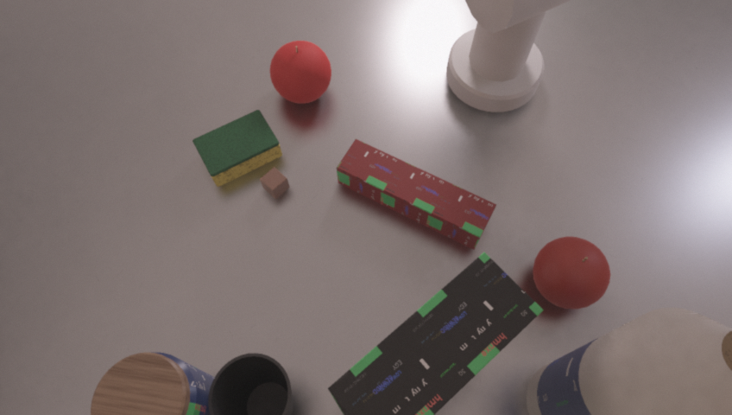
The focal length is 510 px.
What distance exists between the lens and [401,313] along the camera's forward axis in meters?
0.600

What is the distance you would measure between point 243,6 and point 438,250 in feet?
1.636

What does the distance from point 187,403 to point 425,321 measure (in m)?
0.211

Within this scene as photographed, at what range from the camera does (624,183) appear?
0.673 m

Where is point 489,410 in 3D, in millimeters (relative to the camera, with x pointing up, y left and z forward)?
(-218, -132, 554)

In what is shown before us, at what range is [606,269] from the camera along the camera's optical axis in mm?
553

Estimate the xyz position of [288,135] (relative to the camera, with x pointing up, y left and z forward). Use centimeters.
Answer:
(9.9, 10.6, 70.8)

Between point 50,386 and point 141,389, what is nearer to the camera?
point 141,389

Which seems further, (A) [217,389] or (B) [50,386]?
(B) [50,386]

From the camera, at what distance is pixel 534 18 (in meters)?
0.606

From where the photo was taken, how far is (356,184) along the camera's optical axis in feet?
2.128

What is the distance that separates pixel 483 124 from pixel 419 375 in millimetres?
442

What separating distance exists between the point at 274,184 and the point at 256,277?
0.118 metres

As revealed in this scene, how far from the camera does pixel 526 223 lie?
0.649 meters

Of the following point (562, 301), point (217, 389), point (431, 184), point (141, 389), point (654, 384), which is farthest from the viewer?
point (431, 184)

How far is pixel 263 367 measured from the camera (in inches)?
20.12

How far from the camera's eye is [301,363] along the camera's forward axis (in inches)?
22.66

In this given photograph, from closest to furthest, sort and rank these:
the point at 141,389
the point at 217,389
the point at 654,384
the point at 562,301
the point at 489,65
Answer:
the point at 654,384 → the point at 141,389 → the point at 217,389 → the point at 562,301 → the point at 489,65

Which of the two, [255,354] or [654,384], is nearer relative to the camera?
[654,384]

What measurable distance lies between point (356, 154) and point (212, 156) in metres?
0.183

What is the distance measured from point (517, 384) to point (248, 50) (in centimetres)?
58.8

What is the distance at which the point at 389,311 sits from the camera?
0.601 meters

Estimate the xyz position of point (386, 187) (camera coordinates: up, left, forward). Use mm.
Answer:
(25, -25, 626)
